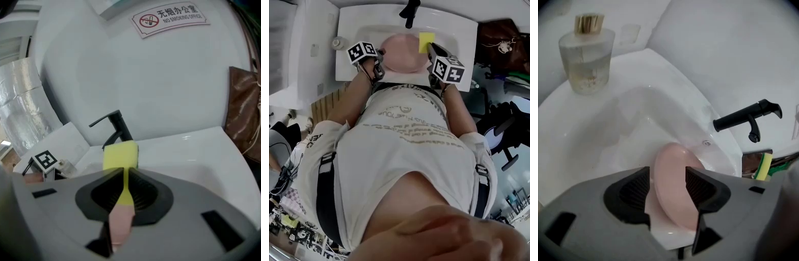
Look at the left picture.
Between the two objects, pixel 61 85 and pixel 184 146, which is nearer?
pixel 184 146

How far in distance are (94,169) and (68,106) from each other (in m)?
0.44

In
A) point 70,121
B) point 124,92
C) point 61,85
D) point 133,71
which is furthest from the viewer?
point 70,121

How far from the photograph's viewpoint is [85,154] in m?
0.46

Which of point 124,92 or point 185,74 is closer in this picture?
point 185,74

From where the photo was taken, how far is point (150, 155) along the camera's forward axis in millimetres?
269

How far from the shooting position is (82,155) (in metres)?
0.45

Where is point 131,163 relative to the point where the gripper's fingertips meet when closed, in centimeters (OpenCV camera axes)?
(1.6, -0.1, 1.0)

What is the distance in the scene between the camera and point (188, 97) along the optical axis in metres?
0.22

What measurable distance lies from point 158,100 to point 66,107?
0.58 metres

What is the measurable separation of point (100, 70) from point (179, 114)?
1.180ft

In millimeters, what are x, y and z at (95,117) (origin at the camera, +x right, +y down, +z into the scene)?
(-195, -69, 395)

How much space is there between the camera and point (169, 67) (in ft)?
0.62

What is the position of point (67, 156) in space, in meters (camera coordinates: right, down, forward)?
(-0.388, 0.164, 0.373)

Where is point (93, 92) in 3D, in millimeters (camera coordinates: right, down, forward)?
(-174, -181, 319)

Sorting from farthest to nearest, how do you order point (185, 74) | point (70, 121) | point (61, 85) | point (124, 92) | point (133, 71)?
point (70, 121)
point (61, 85)
point (124, 92)
point (133, 71)
point (185, 74)

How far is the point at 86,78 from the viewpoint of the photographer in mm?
290

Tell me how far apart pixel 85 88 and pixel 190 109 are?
1.525 feet

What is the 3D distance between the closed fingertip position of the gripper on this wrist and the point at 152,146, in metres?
0.21

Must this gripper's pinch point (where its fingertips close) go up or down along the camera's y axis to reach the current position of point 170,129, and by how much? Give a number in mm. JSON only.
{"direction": "up", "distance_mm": 57}

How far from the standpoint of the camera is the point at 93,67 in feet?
0.83

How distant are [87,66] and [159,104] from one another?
1.157ft

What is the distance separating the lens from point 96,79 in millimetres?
281

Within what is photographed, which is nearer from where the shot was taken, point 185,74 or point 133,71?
point 185,74

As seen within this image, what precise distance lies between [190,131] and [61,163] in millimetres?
603

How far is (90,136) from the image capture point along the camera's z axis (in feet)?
1.60

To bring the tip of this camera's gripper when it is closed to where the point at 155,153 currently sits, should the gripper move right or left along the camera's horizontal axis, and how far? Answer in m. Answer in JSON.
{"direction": "right", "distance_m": 0.103}
